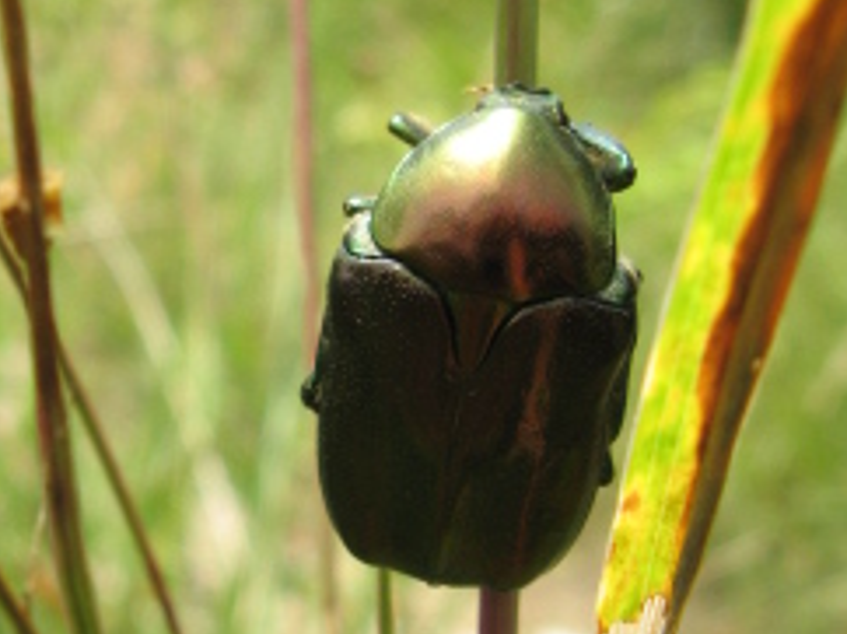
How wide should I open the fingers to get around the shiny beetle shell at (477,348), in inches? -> 0.5 in
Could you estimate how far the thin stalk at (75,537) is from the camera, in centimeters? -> 12.5 cm
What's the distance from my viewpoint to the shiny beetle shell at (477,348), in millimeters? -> 113 mm
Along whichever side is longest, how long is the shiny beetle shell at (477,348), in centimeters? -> 2.0 cm
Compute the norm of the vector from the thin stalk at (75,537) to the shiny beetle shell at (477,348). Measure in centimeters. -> 2.2 cm
